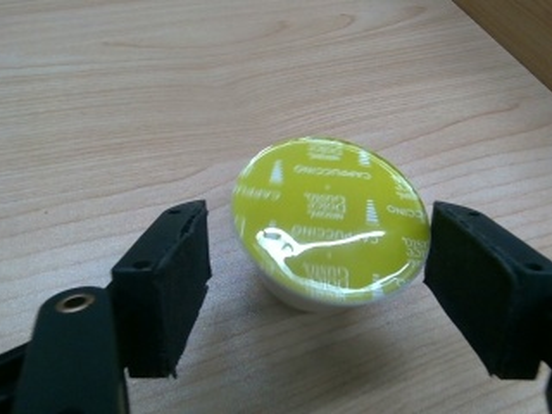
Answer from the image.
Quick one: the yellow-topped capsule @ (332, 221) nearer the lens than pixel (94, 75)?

yes

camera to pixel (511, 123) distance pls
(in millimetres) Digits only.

177

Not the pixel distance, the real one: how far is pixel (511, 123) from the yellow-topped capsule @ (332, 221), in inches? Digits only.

5.6

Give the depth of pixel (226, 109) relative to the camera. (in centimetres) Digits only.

17.1

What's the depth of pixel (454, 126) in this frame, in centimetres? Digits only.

17.4

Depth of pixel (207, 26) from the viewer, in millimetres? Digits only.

207

